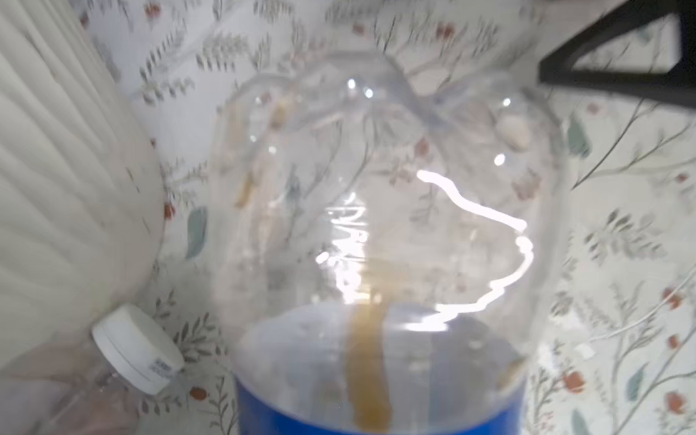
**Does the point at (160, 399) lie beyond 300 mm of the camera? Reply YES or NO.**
NO

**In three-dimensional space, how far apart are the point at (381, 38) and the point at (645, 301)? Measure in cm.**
Best guess: 24.0 cm.

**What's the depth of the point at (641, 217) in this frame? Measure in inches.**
Somewhere near 10.2 in.

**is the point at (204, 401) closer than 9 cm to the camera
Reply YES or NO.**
NO

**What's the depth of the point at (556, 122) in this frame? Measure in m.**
I'd estimate 0.284 m.

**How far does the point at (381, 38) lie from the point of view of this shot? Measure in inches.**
I'd estimate 12.5 in.

